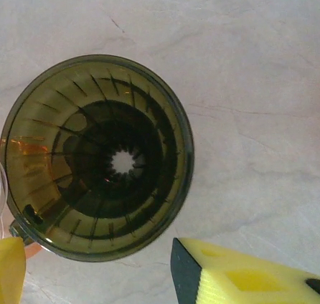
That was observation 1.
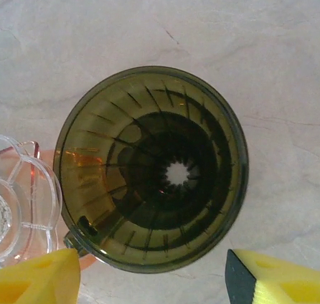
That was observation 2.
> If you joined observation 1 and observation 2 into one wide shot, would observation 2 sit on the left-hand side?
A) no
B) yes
B)
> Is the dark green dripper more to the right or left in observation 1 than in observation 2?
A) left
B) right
A)
